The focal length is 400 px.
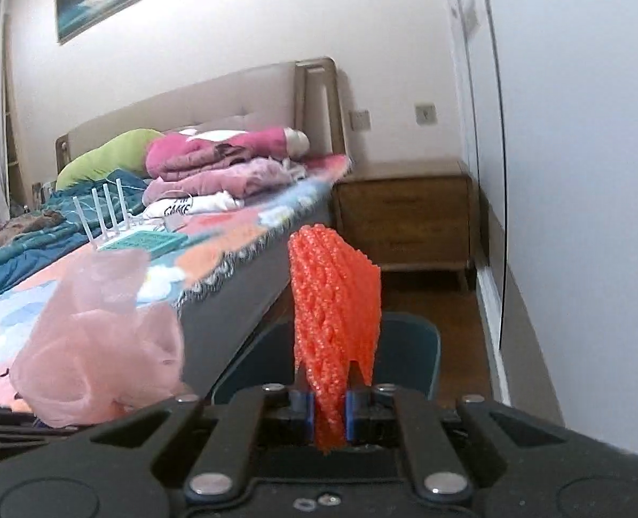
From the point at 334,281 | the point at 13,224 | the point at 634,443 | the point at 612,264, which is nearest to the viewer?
the point at 334,281

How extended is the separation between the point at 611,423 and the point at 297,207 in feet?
3.046

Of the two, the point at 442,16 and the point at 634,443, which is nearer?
the point at 634,443

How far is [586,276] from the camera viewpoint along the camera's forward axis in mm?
355

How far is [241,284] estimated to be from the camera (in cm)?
77.1

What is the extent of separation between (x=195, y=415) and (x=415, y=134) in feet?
5.513

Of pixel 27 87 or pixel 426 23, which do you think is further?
pixel 27 87

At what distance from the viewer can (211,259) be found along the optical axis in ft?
2.397

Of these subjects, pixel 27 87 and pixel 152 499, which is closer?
pixel 152 499

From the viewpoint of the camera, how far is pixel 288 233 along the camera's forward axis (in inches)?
39.77

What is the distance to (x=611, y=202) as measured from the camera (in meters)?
0.288

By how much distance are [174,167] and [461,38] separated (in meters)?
1.182

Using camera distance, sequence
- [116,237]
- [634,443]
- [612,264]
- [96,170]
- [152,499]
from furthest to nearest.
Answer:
[96,170], [116,237], [612,264], [634,443], [152,499]

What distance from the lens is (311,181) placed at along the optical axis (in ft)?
4.444

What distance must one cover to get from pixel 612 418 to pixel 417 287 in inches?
49.25

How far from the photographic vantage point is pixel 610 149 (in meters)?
0.277

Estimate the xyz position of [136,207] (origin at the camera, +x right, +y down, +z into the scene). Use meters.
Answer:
(-0.665, -0.194, 1.331)

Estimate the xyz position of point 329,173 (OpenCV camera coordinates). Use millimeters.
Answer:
(38, -319, 1455)

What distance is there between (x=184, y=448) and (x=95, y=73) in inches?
97.75

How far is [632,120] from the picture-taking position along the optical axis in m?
0.228

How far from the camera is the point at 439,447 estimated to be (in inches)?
2.59

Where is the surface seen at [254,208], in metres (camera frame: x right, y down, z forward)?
(-0.173, -0.135, 1.048)

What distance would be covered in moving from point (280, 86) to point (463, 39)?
78.1 centimetres
